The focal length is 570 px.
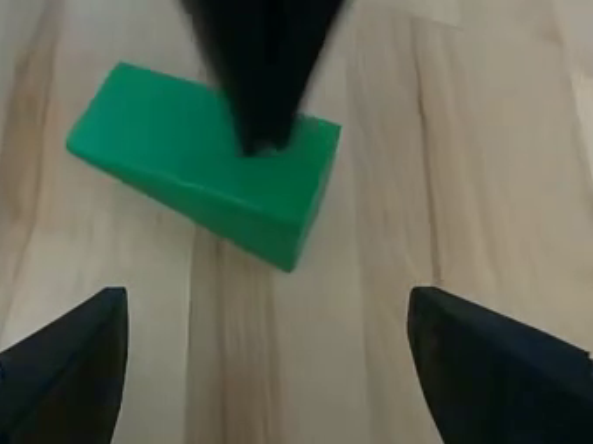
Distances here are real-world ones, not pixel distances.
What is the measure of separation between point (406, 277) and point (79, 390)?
4.20 inches

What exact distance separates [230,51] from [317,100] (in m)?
0.071

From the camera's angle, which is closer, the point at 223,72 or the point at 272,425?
the point at 223,72

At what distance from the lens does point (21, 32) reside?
0.135 meters

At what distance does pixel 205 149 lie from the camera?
0.438ft

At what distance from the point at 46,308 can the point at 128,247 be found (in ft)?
0.077

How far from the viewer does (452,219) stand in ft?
0.584

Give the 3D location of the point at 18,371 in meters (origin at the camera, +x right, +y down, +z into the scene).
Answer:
(-0.035, 0.019, 0.067)

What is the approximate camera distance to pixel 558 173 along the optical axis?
0.205 metres

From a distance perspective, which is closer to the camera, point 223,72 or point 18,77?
point 223,72

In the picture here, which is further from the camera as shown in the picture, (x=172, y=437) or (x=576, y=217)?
(x=576, y=217)

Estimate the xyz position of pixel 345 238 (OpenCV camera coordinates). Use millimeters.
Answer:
(13, 5, 159)

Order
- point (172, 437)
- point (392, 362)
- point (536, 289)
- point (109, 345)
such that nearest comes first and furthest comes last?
point (109, 345)
point (172, 437)
point (392, 362)
point (536, 289)

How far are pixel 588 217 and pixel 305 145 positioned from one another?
11.7 cm

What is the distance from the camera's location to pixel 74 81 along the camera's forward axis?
0.450 feet

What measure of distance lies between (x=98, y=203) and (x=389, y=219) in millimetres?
82

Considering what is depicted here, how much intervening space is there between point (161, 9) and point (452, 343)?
0.118 meters

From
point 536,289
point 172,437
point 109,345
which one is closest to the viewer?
point 109,345

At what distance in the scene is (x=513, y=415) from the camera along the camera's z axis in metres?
0.079

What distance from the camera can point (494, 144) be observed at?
197 mm

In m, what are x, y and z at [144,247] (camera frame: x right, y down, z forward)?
(-0.037, 0.006, 0.132)

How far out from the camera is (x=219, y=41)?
9.9 cm

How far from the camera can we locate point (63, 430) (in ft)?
0.231
